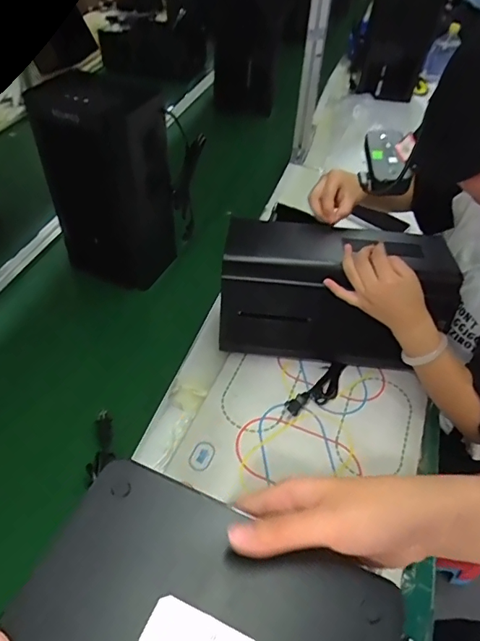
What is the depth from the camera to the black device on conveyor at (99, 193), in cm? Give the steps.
Opposite edges: (85, 71), (146, 289)
Actual size across the line of sight ≈ 41.9 cm
Size in pixels = √((146 − 85)² + (289 − 71)²) = 226 px
Focal length ≈ 470 px
Depth = focal length × actual size / size in pixels = 470 × 41.9 / 226 = 87.1 cm
